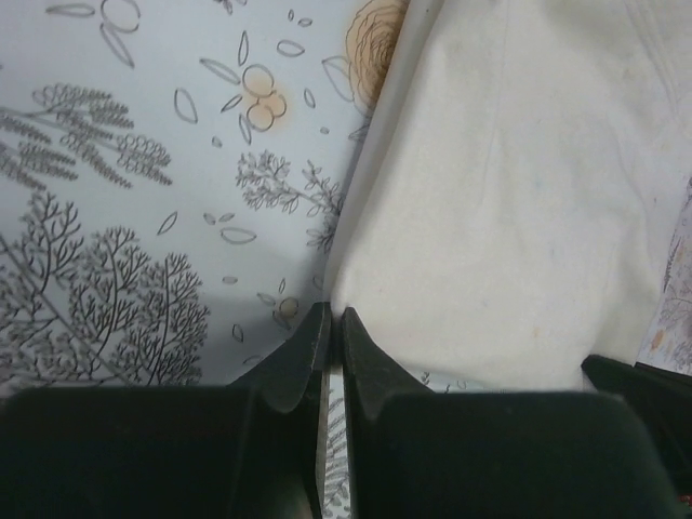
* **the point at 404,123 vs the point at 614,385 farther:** The point at 614,385.
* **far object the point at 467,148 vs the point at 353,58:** The point at 467,148.
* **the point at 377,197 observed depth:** 6.0 inches.
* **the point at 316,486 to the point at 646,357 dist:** 16.5 inches.
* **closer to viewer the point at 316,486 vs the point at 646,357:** The point at 316,486.
